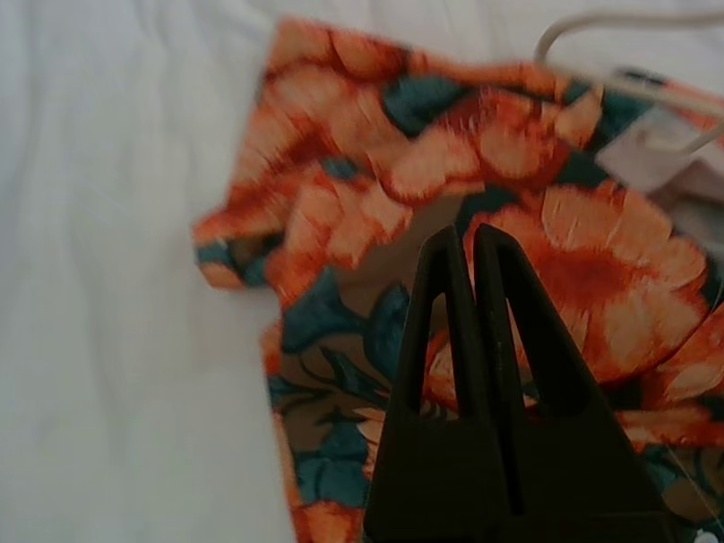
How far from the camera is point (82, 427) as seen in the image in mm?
310

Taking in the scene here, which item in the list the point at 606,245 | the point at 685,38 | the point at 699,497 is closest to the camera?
the point at 606,245

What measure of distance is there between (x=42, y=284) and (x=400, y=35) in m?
0.241

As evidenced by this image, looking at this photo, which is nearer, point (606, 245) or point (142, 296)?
point (606, 245)

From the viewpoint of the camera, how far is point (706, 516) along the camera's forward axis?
0.265 metres

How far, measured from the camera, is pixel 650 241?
20.0cm

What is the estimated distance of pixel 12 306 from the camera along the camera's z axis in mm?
322

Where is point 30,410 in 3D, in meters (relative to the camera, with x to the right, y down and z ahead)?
(-0.170, 0.072, 0.313)

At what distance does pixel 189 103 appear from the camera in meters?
0.341

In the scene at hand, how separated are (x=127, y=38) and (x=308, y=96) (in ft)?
0.386

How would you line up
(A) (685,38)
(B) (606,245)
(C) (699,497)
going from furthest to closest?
1. (A) (685,38)
2. (C) (699,497)
3. (B) (606,245)

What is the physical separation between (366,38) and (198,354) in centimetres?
19.0

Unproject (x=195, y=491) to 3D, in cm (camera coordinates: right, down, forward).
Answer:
(-8.4, 11.2, 30.3)

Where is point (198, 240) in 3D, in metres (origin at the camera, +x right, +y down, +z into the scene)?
(-0.082, -0.016, 0.302)

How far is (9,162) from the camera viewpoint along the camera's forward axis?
33.7cm

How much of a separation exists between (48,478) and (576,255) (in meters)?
0.280

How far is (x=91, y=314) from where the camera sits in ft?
1.049

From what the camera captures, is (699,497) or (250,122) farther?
(250,122)

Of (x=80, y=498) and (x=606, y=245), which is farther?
(x=80, y=498)

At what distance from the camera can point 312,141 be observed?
0.312m

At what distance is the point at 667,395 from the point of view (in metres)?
0.206

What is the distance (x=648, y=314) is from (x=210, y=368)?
0.710 feet

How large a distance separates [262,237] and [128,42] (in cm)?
15.3
